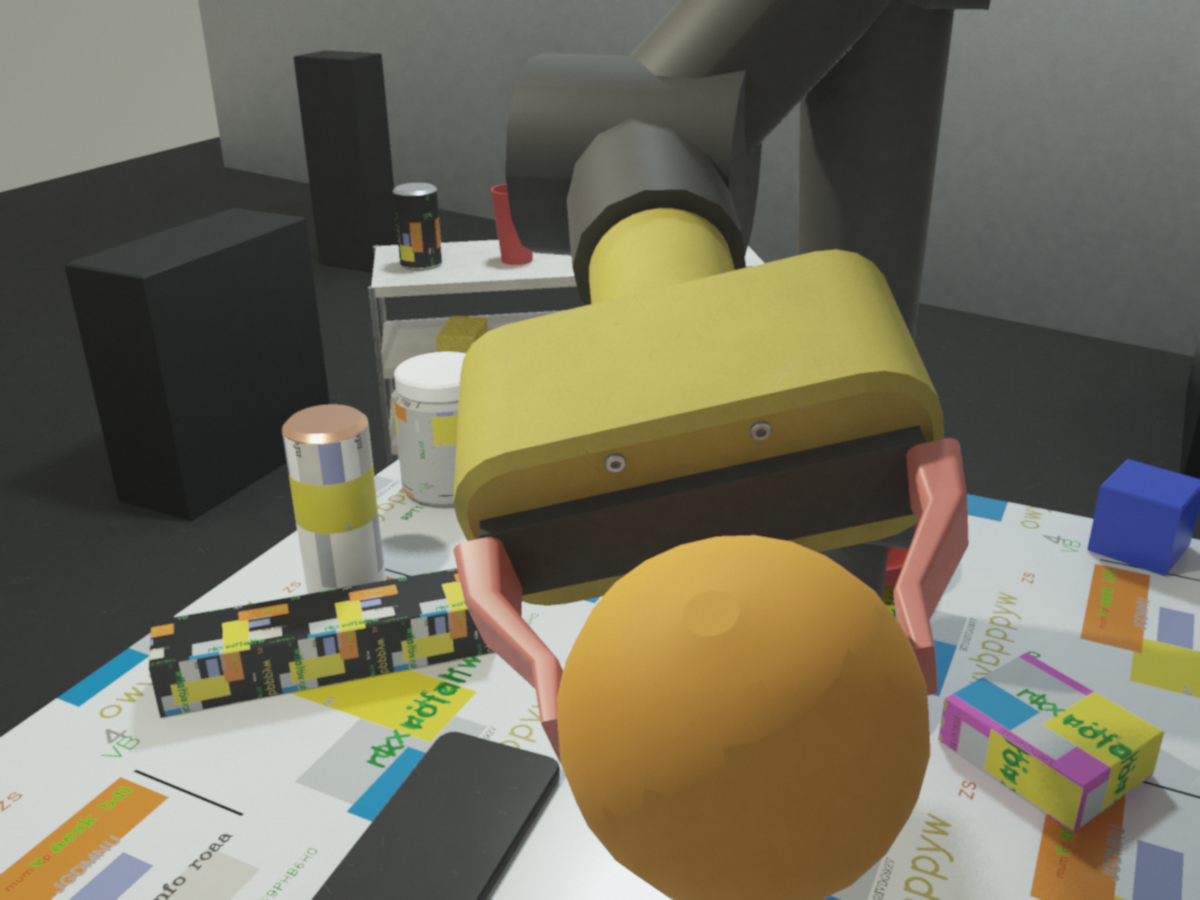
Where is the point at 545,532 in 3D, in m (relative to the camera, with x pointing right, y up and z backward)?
(-0.013, -0.020, -0.268)

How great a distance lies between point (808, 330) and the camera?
268 mm

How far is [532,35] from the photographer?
162.93 inches

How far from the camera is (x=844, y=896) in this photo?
21.27 inches

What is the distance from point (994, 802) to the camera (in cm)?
59.4

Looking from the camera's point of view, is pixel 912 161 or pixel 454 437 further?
pixel 454 437

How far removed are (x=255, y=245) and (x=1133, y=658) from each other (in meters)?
2.102

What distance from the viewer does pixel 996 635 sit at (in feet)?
2.382

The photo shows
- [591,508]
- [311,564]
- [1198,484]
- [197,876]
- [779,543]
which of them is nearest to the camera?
[779,543]

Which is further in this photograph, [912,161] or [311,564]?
[311,564]

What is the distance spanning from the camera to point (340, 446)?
0.699 m

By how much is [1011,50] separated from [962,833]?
3.063 metres

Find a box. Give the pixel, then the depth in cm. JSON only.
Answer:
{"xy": [309, 641], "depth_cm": 67.1}

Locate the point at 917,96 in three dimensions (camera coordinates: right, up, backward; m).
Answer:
(0.115, 0.128, -0.411)

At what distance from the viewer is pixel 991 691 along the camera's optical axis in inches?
24.71

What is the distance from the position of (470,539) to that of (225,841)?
0.381 meters

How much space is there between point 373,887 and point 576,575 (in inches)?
13.00

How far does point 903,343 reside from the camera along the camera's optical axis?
0.872ft
